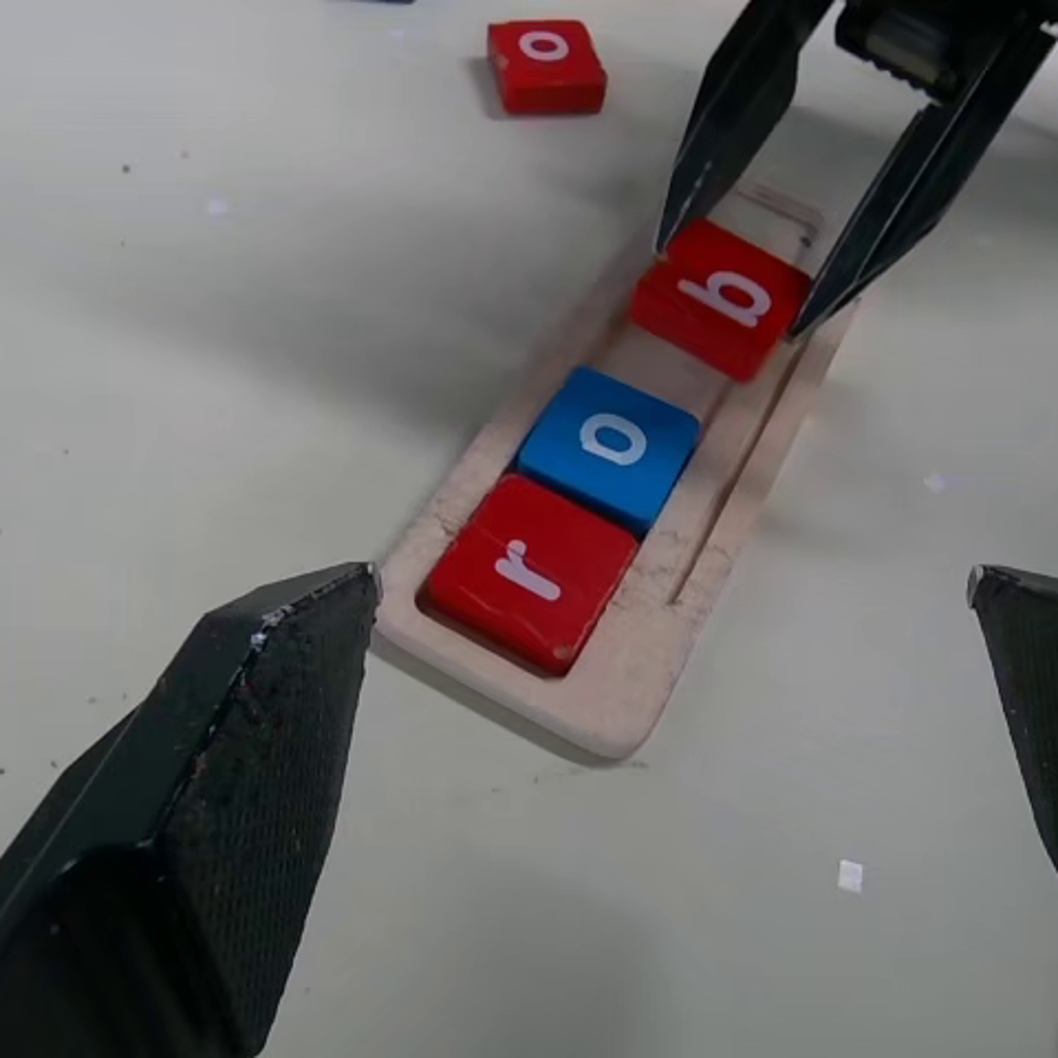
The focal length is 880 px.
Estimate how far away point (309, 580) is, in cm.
9.3
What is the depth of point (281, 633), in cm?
7.7
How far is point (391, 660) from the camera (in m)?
0.16
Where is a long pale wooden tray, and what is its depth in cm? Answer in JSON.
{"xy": [605, 706], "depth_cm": 16.1}
